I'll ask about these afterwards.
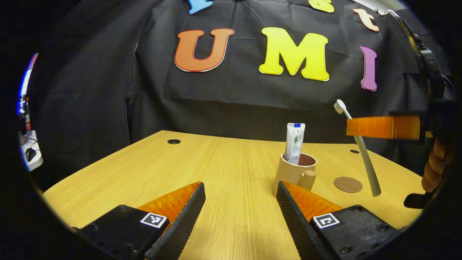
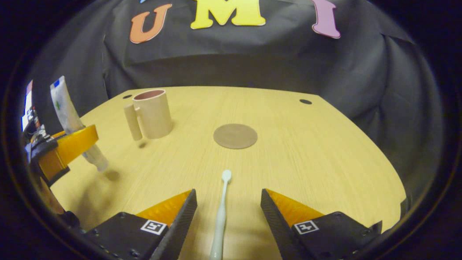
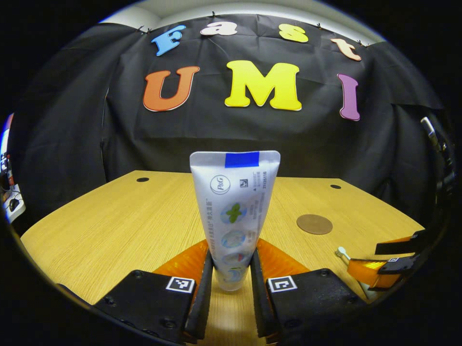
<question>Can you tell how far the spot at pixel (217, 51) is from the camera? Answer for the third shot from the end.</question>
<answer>approx. 59 centimetres</answer>
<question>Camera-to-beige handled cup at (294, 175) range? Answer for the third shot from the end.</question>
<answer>approx. 24 centimetres</answer>
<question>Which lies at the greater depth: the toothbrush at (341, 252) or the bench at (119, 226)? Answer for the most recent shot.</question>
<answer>the bench</answer>
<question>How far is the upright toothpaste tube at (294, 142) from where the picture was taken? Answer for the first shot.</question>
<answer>approx. 26 centimetres</answer>
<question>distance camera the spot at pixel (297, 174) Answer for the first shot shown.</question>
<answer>approx. 23 centimetres</answer>
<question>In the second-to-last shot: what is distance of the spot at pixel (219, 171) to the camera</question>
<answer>approx. 22 centimetres</answer>
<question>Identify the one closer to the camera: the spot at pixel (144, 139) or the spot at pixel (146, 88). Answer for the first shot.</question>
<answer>the spot at pixel (144, 139)</answer>
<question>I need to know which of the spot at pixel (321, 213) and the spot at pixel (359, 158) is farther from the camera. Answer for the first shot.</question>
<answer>the spot at pixel (359, 158)</answer>
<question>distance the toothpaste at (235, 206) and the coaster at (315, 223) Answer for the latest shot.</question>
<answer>approx. 31 centimetres</answer>
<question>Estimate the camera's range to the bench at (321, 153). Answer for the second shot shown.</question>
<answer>approx. 25 centimetres</answer>
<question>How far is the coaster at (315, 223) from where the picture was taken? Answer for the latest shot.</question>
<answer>approx. 30 centimetres</answer>
